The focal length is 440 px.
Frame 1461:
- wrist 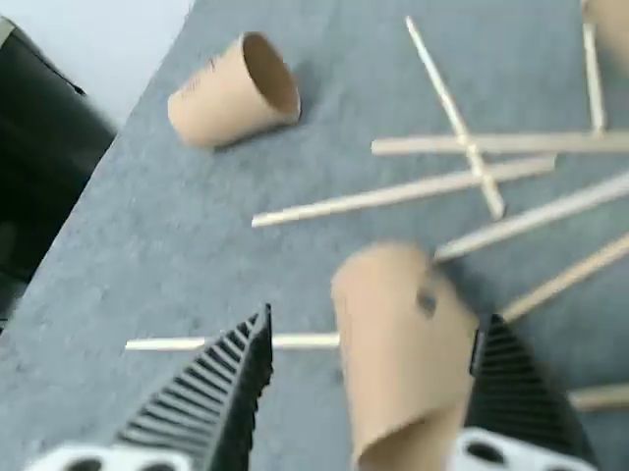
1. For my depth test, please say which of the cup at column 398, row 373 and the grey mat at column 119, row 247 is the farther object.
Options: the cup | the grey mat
the grey mat
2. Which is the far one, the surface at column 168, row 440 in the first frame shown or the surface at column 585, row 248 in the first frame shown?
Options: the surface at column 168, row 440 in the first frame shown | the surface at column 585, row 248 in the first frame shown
the surface at column 585, row 248 in the first frame shown
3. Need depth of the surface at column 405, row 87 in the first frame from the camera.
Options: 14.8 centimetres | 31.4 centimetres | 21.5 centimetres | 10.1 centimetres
31.4 centimetres
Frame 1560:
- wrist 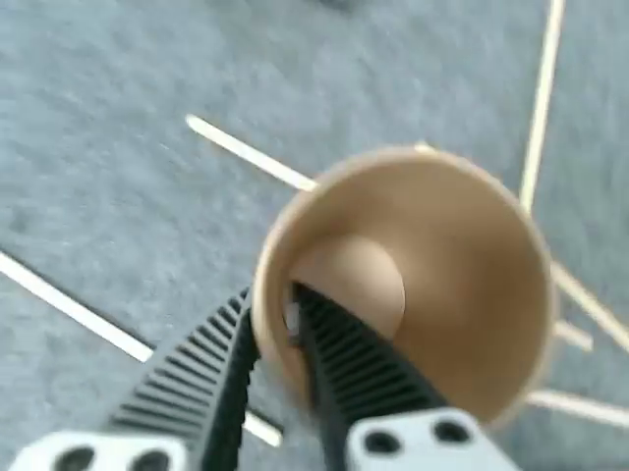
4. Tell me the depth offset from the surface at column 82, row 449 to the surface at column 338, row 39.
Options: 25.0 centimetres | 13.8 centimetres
13.8 centimetres
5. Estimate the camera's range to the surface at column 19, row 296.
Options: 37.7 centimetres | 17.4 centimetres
17.4 centimetres
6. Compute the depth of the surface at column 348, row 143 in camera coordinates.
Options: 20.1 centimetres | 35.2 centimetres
20.1 centimetres
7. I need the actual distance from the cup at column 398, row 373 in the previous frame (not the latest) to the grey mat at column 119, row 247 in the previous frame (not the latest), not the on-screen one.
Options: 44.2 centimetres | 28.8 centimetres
28.8 centimetres
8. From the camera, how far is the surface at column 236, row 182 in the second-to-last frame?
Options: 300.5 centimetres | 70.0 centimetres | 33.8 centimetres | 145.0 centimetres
33.8 centimetres
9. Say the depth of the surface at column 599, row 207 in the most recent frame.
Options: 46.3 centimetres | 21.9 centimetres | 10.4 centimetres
21.9 centimetres
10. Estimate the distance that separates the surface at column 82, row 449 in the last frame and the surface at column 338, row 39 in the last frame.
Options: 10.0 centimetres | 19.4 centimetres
19.4 centimetres
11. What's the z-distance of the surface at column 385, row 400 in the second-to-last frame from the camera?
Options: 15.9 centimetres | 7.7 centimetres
15.9 centimetres
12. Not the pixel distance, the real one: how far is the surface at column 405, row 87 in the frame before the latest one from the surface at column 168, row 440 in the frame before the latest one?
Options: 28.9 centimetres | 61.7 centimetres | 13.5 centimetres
28.9 centimetres
